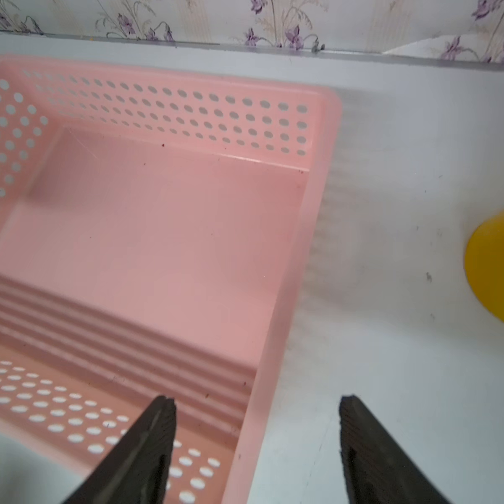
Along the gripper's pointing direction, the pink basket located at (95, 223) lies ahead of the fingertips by 0.211 meters.
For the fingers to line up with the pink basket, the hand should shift 0.163 meters left.
